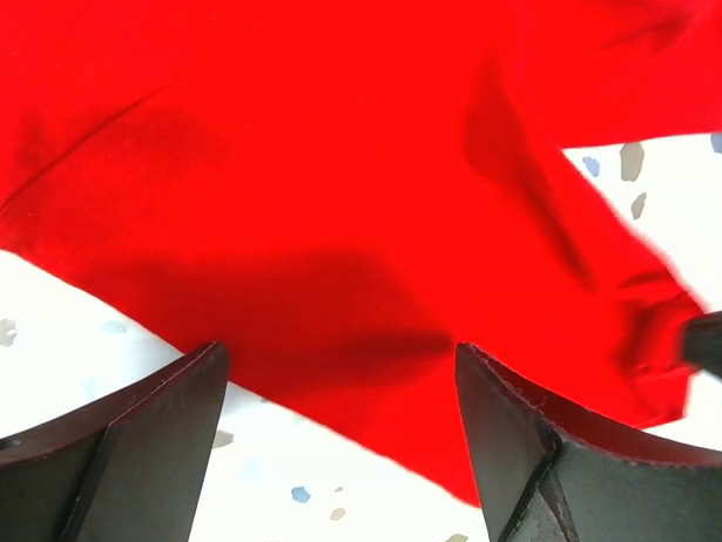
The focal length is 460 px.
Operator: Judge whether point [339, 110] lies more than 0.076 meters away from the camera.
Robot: Yes.
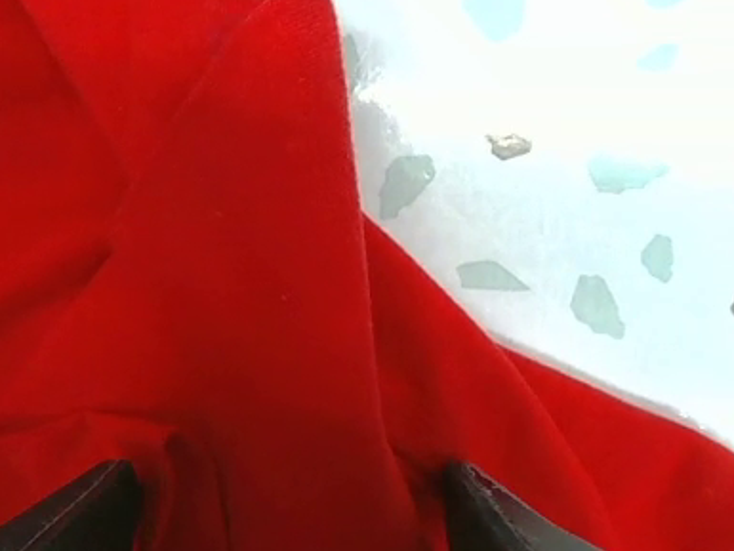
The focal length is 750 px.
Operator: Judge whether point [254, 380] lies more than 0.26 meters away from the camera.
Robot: No.
